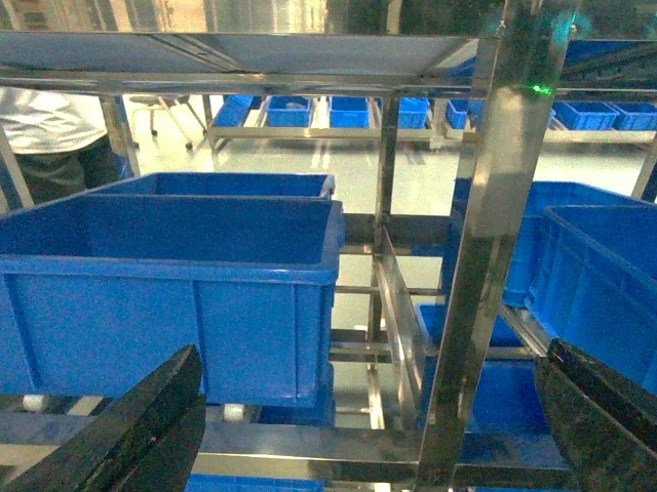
Operator: Relative to the camera, is the spot at pixel column 184, row 438 nearer than the spot at pixel column 381, row 153?
Robot: yes
Operator: Relative to the camera, is the spot at pixel column 590, row 473 nearer than the spot at pixel column 377, row 235?
Robot: yes
Operator: Relative to the camera, is the spot at pixel column 451, row 443 nearer than the spot at pixel column 537, row 150?
Robot: no
Operator: how far away is the spot at pixel column 632, row 450 from the camera in this shot
Measure in centimeters.
Robot: 7.4
Operator: Between the spot at pixel column 632, row 450 and the spot at pixel column 451, row 443, how far is it in centimeters?
Robot: 34.8
Operator: Checking: how far is the spot at pixel column 590, row 473 from the spot at pixel column 381, row 153 in centimeters?
Robot: 94.6
